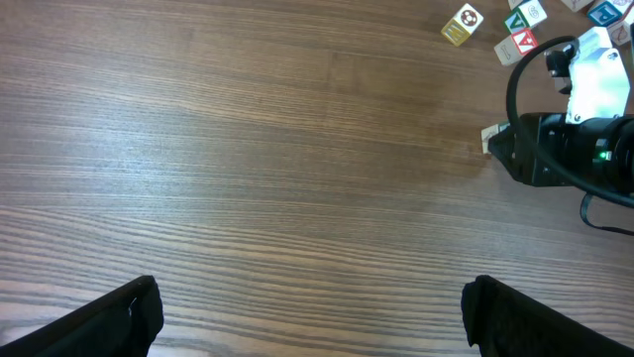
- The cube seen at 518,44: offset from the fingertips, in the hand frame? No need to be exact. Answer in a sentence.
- Travel 25 cm to the right, 5 cm up and 35 cm forward.
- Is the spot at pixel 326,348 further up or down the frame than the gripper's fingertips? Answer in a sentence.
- In the frame, the spot at pixel 326,348 appears further down.
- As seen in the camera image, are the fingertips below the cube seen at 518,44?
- Yes.
